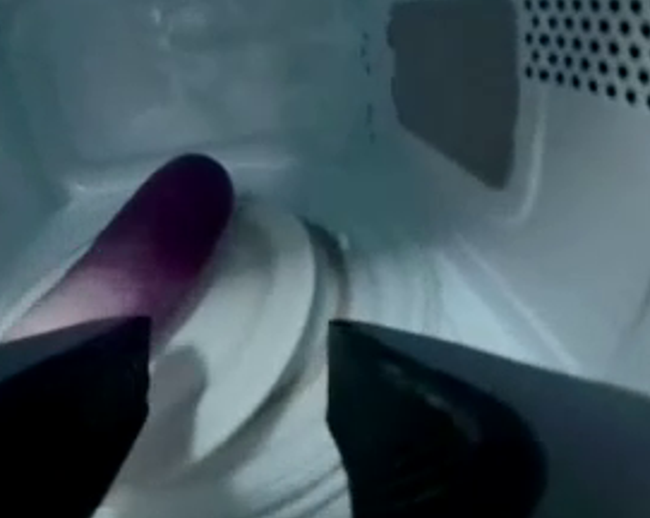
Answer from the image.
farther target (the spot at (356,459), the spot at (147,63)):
The spot at (147,63).
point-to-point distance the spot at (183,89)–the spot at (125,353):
20.6 centimetres.
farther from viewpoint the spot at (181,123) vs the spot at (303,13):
The spot at (181,123).
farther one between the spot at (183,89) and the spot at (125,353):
The spot at (183,89).
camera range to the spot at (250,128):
25.0 centimetres.
